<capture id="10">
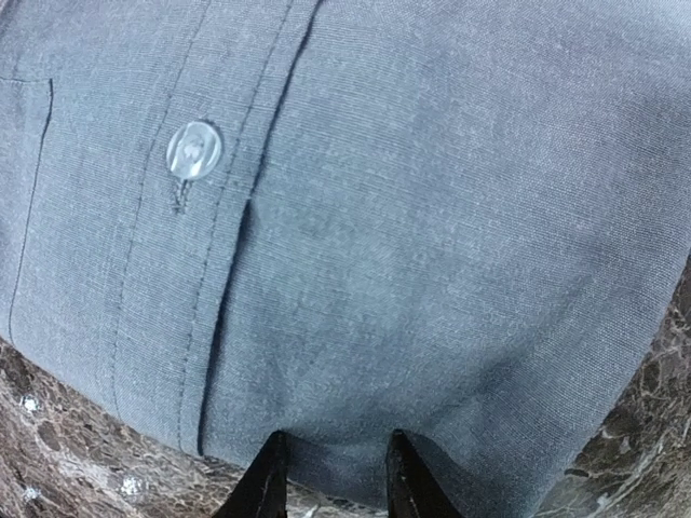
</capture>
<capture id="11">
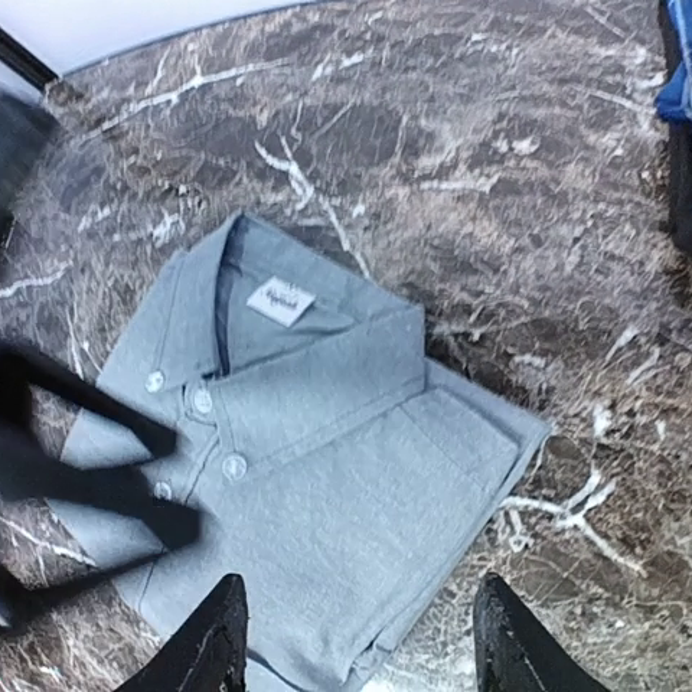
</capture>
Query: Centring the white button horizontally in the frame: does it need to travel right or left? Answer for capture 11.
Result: right
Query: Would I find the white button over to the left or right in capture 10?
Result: left
